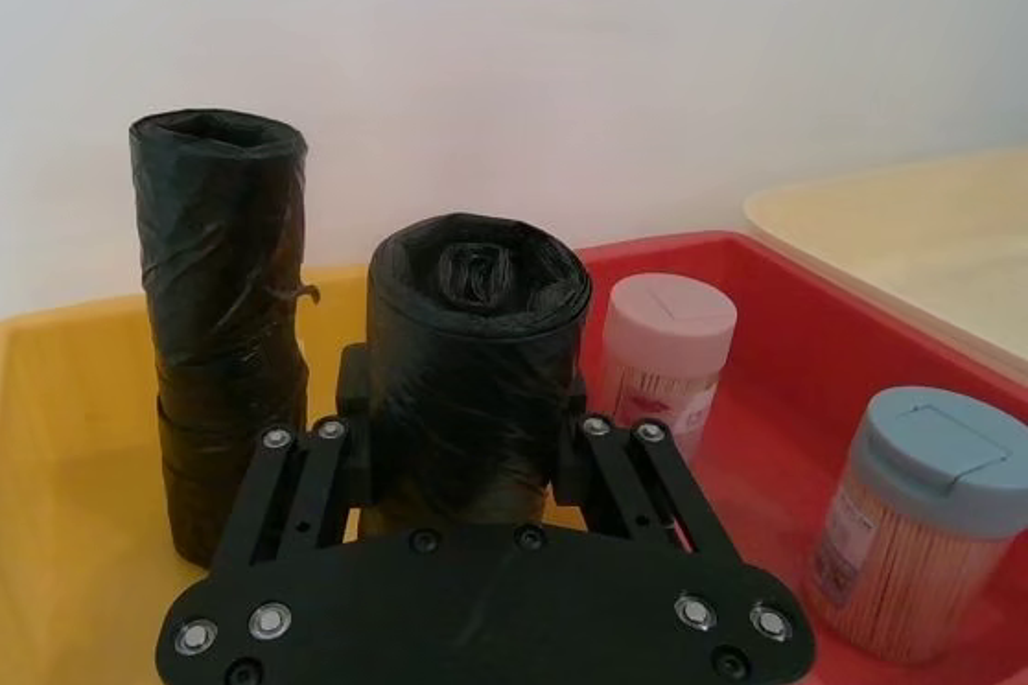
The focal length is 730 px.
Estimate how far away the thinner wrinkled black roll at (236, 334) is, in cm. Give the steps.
True size ≈ 4.7 cm
Edge pixels: (153, 342), (294, 329)
Apparent size = √((294 - 153)² + (342 - 329)²) = 142 px
Distance = focal length × true size / apparent size = 730 × 4.7 / 142 = 24.2 cm
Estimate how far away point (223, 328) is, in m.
0.231
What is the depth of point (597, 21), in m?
0.411
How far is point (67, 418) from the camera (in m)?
0.326
